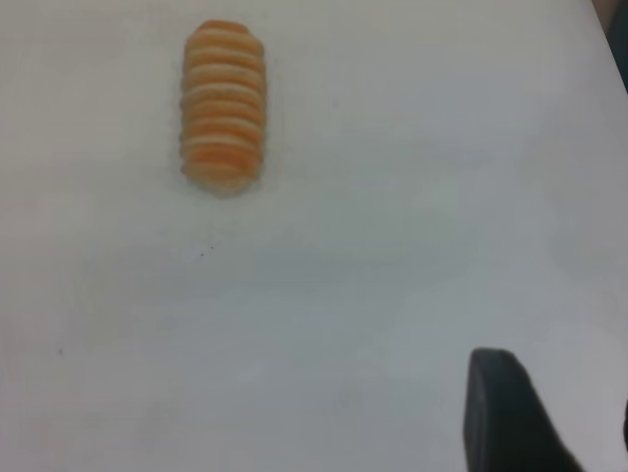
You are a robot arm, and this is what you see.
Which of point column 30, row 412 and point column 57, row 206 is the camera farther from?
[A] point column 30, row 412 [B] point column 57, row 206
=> [B] point column 57, row 206
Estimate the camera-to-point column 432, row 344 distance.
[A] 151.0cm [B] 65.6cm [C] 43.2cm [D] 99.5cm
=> [C] 43.2cm
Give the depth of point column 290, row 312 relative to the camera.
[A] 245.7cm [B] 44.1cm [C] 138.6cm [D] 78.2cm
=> [B] 44.1cm
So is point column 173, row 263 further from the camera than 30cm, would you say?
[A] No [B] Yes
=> [B] Yes
